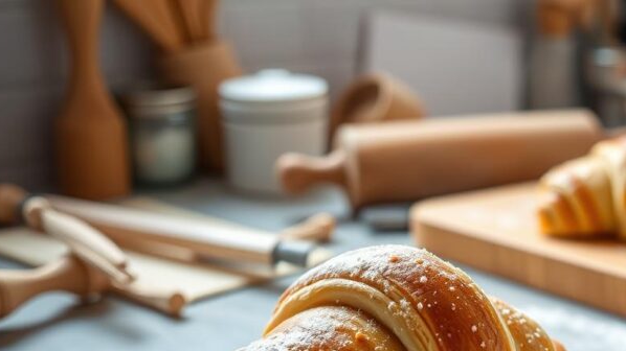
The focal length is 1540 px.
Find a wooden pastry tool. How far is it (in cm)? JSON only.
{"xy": [162, 229], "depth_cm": 112.2}
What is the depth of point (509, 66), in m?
1.56
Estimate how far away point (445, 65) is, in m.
1.50
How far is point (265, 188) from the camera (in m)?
1.31
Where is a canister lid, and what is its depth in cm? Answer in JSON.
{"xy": [273, 92], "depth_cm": 128.7}
